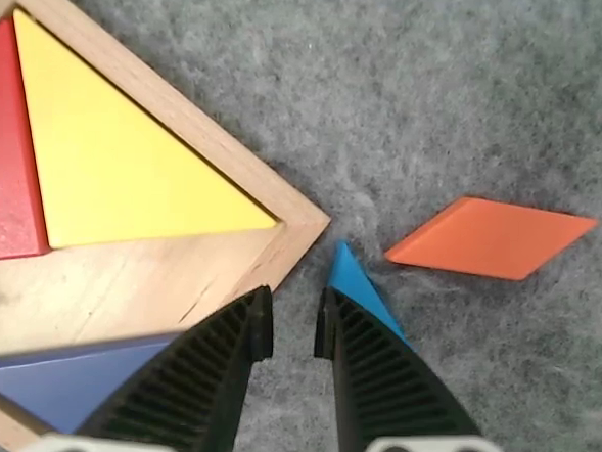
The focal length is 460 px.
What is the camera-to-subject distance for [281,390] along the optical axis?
161mm

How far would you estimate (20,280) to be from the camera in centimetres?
14.7

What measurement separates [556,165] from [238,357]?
0.431ft

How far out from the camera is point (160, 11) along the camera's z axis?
0.145 meters

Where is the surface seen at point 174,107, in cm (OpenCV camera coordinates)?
(-3.8, -3.5, 13.9)

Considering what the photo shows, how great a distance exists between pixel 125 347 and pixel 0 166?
6.5cm

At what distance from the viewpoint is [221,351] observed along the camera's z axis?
103 mm

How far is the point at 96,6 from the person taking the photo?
0.143 meters

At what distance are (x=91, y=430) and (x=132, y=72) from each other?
0.328ft

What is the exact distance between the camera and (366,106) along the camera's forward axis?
154mm

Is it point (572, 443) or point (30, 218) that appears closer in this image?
point (30, 218)

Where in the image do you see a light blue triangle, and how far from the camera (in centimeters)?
(363, 289), 15.2 centimeters

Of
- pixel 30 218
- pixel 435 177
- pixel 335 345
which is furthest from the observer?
pixel 435 177

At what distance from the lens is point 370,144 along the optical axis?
0.510ft

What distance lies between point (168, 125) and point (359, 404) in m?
0.097

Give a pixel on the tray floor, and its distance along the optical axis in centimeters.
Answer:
(103, 285), 14.9 centimeters

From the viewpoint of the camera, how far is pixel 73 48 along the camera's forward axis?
0.135m

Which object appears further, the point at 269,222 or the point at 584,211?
the point at 584,211

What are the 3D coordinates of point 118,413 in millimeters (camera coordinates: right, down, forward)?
(-32, 33, 82)

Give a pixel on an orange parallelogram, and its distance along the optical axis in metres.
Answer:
[489, 238], 0.153 metres
